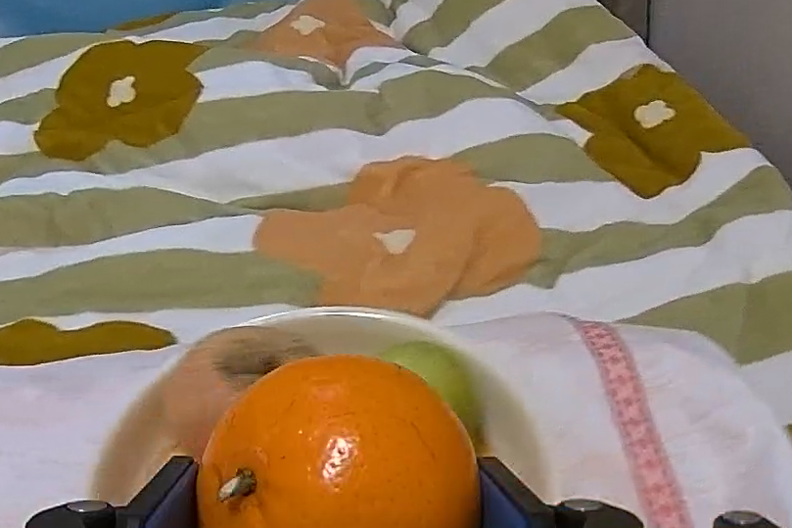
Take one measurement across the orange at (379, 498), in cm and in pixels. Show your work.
Real span ≈ 4.8 cm
Edges: (199, 515), (478, 489)
Span in the image = √((478 - 199)² + (515 - 489)²) = 280 px
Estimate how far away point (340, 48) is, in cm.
104.9
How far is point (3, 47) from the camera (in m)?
1.092
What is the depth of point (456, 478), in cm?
11.8
